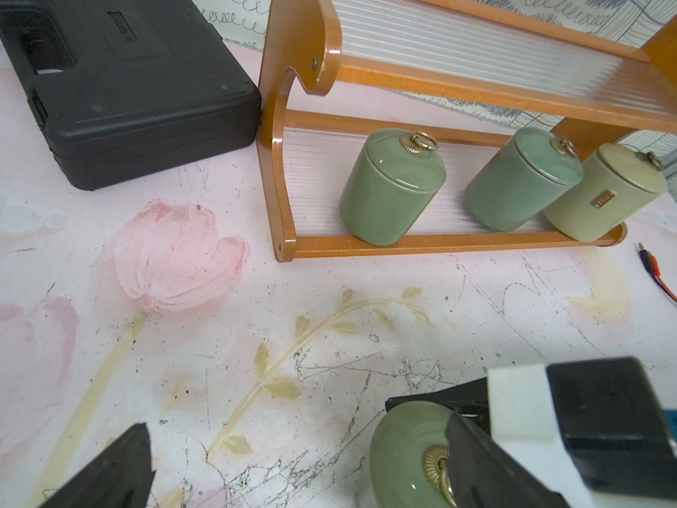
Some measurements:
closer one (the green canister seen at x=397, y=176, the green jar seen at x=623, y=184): The green canister.
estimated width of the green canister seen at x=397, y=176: 7 centimeters.
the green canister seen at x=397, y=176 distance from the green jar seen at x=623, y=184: 30 centimeters.
